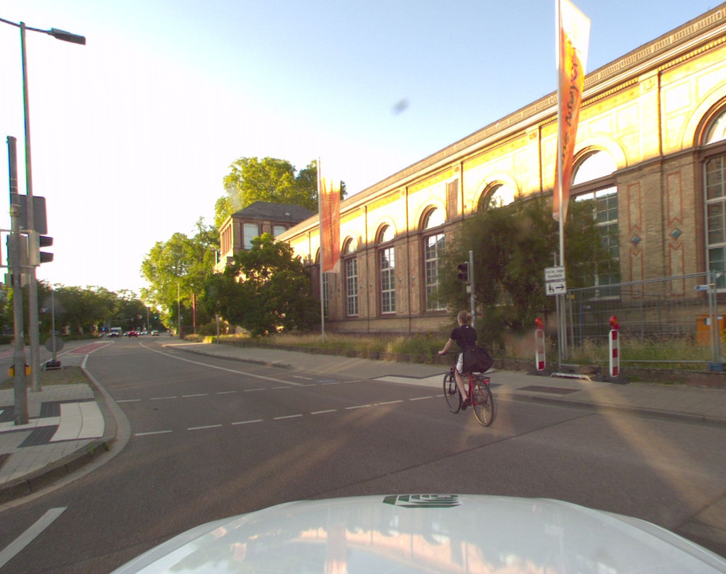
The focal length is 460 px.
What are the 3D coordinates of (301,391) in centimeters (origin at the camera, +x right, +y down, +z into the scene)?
(-141, 247, 1101)

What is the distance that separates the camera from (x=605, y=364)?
1020 centimetres

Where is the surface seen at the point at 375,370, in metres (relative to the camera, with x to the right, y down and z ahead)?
(0.48, 2.80, 15.41)

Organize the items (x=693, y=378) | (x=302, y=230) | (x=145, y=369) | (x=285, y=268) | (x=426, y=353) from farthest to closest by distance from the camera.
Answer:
(x=302, y=230) > (x=285, y=268) > (x=145, y=369) > (x=426, y=353) > (x=693, y=378)

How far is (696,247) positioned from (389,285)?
24545 millimetres

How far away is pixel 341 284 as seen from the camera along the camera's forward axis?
115 ft

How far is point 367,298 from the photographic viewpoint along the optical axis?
31.3m

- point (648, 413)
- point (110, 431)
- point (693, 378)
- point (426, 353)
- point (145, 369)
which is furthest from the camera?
point (145, 369)

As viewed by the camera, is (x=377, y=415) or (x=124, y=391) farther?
(x=124, y=391)

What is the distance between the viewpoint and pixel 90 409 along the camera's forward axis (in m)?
9.28

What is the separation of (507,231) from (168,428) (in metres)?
10.3

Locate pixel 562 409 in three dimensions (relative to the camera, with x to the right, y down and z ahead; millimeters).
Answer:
(3539, 2129, 7630)

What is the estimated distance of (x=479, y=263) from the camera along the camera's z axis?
14627 mm

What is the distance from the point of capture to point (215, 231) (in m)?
84.4

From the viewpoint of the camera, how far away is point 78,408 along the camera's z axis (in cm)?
942

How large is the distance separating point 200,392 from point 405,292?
1722cm

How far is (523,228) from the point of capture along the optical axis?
13.3 m

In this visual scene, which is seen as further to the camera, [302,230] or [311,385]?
[302,230]

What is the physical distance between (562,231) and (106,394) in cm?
1201

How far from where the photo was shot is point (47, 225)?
39.9ft

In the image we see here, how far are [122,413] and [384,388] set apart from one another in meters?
5.47

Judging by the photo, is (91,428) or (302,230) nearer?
(91,428)

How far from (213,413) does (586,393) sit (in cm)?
709
